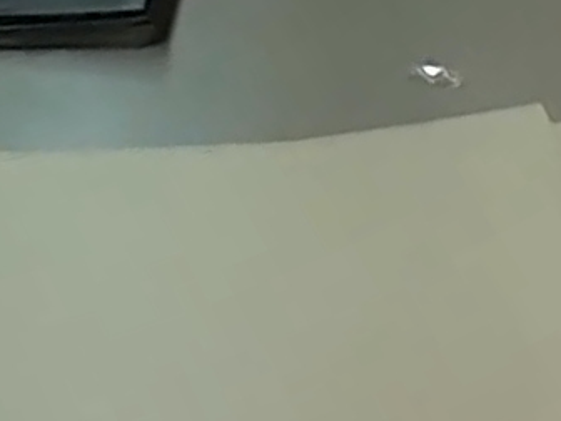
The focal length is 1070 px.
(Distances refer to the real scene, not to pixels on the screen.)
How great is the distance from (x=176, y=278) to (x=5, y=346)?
3.61 inches

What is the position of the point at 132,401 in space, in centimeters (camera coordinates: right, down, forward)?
(-7.6, 9.9, 55.6)

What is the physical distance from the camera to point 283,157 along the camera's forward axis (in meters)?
0.537

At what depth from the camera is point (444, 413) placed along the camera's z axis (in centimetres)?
56.5

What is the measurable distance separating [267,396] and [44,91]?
10.12 inches

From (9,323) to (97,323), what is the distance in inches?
1.70

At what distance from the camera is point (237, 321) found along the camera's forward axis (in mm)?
543

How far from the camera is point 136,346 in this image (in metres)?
0.542

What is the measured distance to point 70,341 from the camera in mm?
537

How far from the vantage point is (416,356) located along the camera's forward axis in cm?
55.3

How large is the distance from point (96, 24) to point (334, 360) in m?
0.265

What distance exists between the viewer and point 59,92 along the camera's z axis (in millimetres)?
682

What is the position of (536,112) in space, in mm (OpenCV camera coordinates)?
(133, -51, 558)

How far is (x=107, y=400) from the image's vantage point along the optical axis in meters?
0.554

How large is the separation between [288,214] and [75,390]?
14.2 cm

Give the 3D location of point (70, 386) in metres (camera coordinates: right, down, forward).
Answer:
(-0.107, 0.090, 0.549)

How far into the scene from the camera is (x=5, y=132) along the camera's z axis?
688mm
